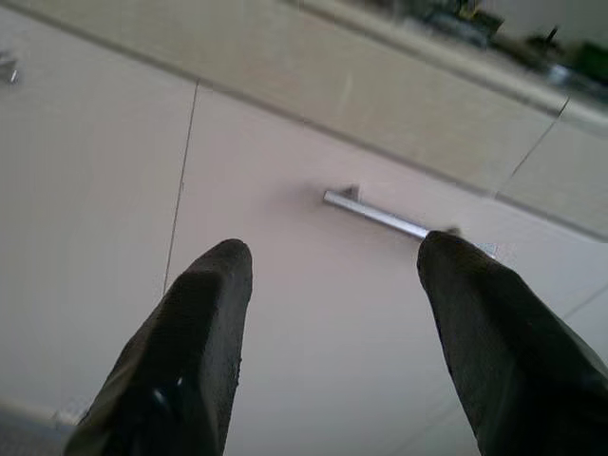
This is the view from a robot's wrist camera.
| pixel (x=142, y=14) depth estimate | 271 millimeters. |
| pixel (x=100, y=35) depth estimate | 286 millimeters. |
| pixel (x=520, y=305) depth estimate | 65 millimeters. |
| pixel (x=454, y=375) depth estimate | 85 millimeters. |
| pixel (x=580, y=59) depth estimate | 761 millimeters. |
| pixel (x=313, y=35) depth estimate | 262 millimeters. |
